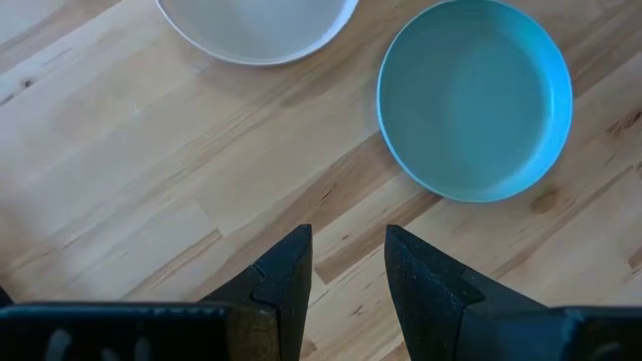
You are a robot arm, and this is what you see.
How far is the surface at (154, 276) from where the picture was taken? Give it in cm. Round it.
28
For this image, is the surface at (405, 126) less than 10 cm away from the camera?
Nope
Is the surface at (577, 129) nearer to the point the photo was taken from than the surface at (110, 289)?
Nope
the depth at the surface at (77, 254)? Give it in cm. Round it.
28
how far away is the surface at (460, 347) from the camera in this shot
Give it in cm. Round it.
6
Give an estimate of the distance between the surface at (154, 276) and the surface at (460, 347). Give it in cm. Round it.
29
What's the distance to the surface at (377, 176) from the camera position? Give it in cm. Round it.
30
